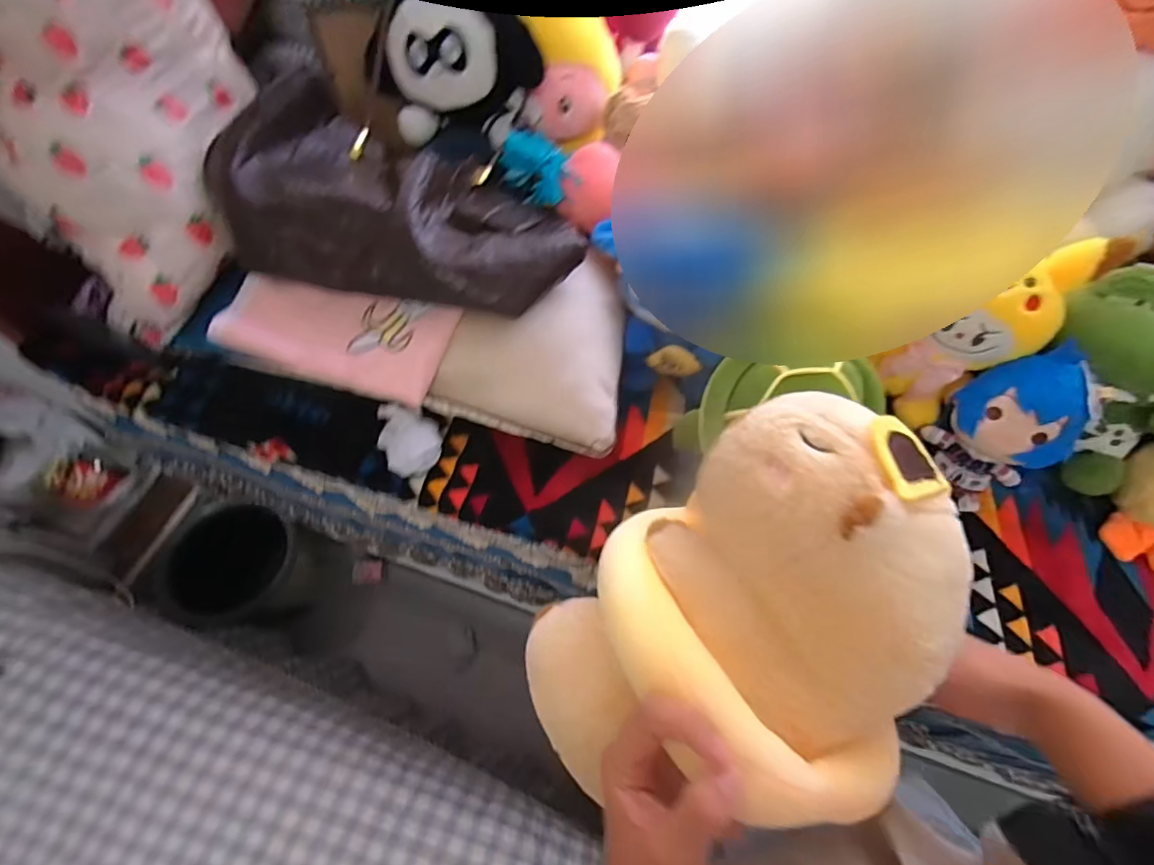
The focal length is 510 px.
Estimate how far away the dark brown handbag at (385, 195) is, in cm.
54.4
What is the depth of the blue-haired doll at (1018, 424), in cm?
53.8
